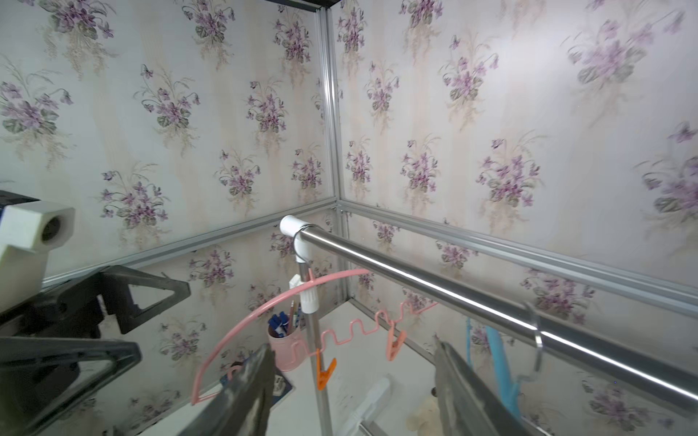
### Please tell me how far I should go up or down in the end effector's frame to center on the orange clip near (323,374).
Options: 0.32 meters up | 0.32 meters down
0.32 meters down

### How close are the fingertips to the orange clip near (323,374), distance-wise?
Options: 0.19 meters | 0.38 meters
0.38 meters

